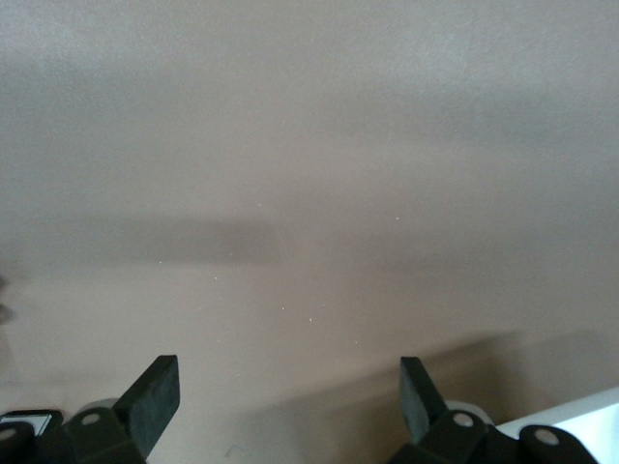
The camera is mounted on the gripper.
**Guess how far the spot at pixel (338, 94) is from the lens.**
0.244 meters.

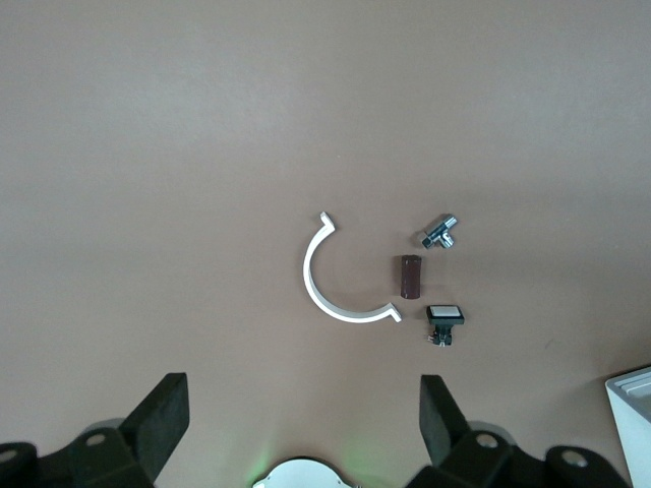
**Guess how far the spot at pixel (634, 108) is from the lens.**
0.524 meters.

